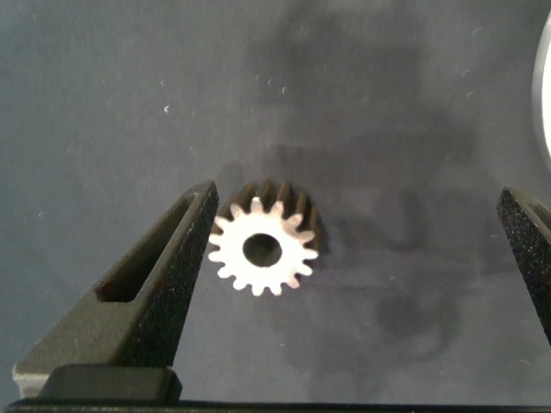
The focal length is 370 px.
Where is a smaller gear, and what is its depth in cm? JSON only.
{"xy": [264, 236], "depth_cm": 15.1}
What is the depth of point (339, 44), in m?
0.142
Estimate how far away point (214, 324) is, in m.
0.190
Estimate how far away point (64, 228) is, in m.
0.171
